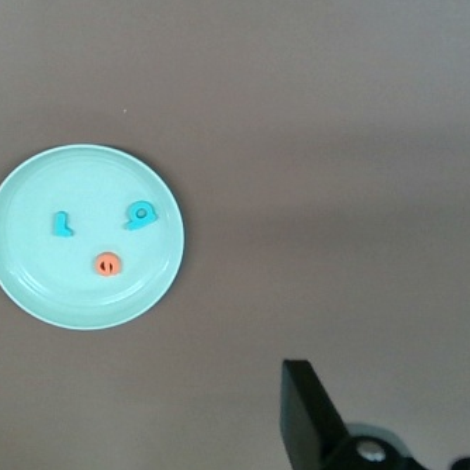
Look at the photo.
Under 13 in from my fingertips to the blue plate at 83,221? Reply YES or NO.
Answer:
NO
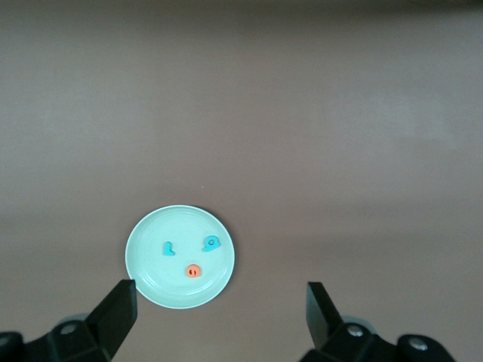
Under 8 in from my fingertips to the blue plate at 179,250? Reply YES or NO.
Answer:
NO
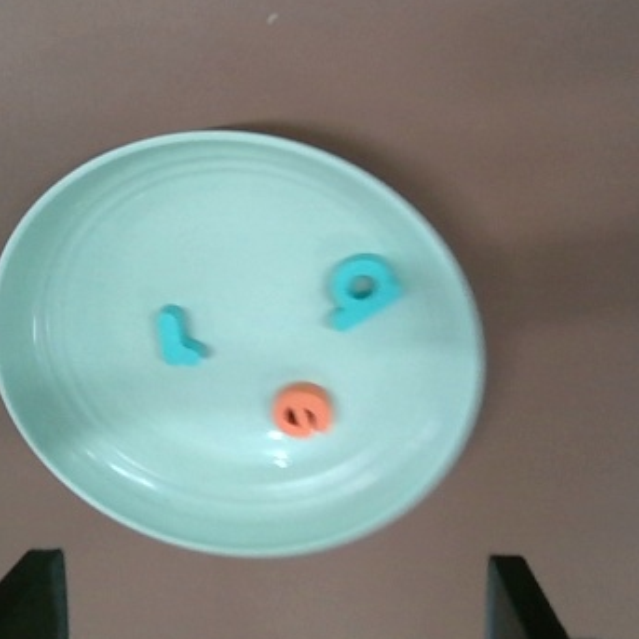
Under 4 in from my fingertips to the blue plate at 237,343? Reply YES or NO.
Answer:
NO
